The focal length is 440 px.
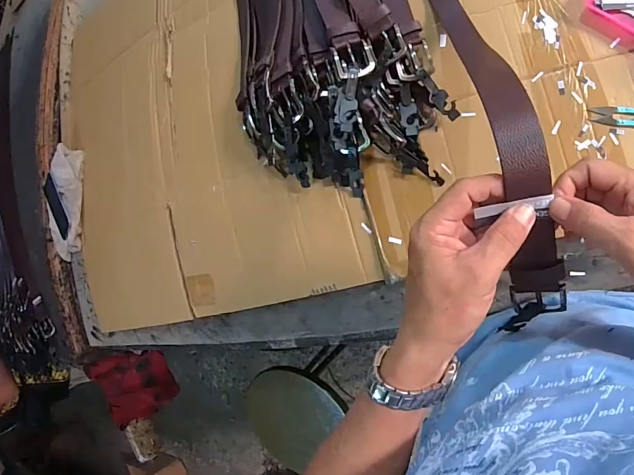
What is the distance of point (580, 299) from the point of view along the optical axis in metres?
0.425

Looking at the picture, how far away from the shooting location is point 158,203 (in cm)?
78.9

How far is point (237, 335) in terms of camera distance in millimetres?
725

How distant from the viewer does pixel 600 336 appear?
0.306 metres

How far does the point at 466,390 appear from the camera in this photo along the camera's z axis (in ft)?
1.156

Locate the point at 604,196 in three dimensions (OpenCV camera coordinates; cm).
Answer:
(19.9, -2.7, 25.5)

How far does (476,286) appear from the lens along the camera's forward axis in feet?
0.849

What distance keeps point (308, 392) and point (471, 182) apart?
73.2cm

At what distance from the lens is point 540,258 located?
28.2cm

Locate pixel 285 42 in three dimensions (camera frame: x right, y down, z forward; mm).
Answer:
(-58, -254, 549)

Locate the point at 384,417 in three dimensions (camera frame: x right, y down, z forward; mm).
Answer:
(41, 136, 308)

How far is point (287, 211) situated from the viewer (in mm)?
647

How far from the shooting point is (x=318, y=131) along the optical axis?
536 millimetres

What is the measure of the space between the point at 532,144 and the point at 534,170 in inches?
0.71
